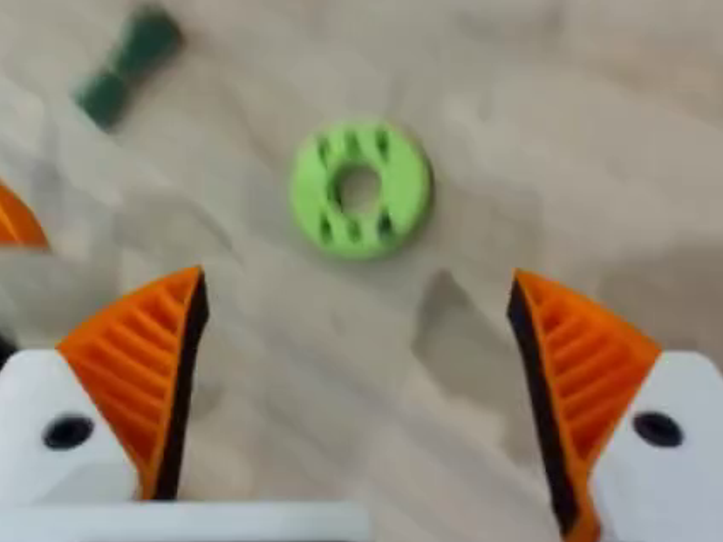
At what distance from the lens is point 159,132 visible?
0.472 metres

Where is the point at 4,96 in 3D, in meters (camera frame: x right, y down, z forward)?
(-0.309, -0.152, 0.531)

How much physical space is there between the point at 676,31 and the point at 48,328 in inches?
19.41

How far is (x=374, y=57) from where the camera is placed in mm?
417

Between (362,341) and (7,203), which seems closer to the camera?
(7,203)

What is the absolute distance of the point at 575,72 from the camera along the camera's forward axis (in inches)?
14.70

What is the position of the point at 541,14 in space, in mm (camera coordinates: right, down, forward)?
(110, -157, 382)

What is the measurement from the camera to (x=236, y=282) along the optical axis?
44.5cm

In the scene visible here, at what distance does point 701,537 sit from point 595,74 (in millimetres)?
322

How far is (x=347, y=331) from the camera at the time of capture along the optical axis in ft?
1.369

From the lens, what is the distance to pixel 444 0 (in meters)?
0.403

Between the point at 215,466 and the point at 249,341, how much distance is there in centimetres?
9.5

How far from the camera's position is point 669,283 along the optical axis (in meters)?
0.352

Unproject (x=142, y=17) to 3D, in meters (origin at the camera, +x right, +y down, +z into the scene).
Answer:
(-0.160, -0.185, 0.451)

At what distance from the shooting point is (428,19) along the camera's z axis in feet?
1.332

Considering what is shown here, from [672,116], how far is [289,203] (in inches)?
9.56

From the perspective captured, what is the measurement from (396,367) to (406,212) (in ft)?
0.332

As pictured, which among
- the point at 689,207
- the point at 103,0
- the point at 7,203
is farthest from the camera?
the point at 103,0

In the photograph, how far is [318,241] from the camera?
0.402 meters

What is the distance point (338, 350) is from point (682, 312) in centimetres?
20.8

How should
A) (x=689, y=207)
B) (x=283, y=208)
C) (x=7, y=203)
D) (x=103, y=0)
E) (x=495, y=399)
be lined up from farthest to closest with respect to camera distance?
1. (x=103, y=0)
2. (x=283, y=208)
3. (x=495, y=399)
4. (x=689, y=207)
5. (x=7, y=203)

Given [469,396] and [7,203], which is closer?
[7,203]

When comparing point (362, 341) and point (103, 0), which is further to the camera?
point (103, 0)
